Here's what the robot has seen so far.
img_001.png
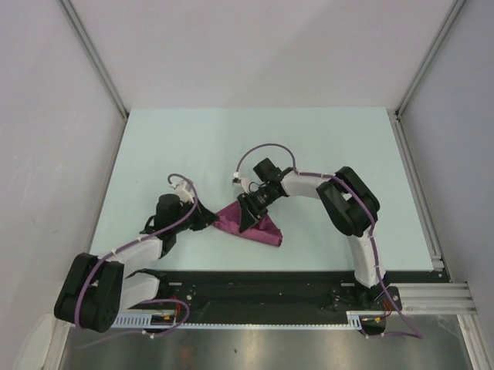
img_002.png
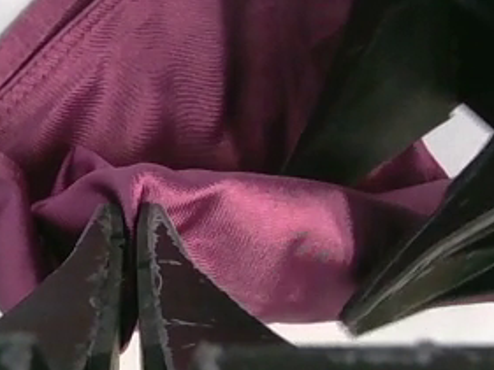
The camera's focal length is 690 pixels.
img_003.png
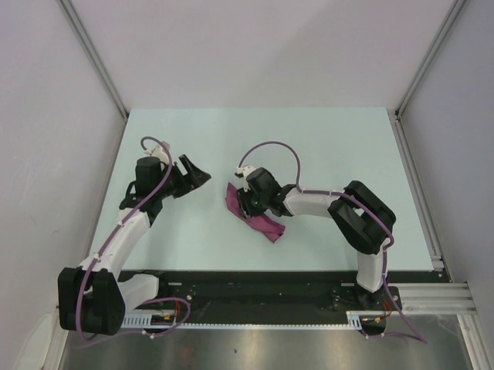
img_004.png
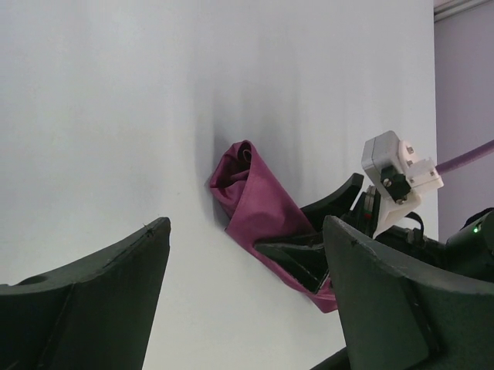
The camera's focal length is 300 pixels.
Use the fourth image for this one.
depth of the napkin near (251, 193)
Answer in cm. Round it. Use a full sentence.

The depth of the napkin near (251, 193) is 28 cm.

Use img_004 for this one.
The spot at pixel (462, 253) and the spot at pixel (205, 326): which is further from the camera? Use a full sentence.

Of the spot at pixel (462, 253) and the spot at pixel (205, 326), the more remote from the camera is the spot at pixel (205, 326).

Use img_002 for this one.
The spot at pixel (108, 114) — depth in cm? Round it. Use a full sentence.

The camera is separated from the spot at pixel (108, 114) by 19 cm.

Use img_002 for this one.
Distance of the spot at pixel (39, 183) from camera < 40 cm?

yes

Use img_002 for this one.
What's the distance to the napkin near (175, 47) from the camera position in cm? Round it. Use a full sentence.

From where the picture was taken, the napkin near (175, 47) is about 20 cm away.

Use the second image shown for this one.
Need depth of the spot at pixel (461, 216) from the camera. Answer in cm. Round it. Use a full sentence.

The camera sees the spot at pixel (461, 216) at a depth of 18 cm.

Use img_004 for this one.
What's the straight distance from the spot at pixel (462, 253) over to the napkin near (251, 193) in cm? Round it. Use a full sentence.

From the spot at pixel (462, 253) to the napkin near (251, 193) it is 18 cm.

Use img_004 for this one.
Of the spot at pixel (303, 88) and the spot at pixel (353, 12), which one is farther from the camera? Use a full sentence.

Comparing the spot at pixel (353, 12) with the spot at pixel (303, 88), the object at greater depth is the spot at pixel (353, 12).

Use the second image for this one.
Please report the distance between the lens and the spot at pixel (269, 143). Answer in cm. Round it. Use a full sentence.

Seen from the camera, the spot at pixel (269, 143) lies at a depth of 24 cm.

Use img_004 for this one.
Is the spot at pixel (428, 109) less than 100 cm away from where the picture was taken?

yes

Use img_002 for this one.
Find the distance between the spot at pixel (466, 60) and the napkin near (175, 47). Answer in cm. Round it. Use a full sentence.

A string stretched from the spot at pixel (466, 60) to the napkin near (175, 47) would measure 9 cm.

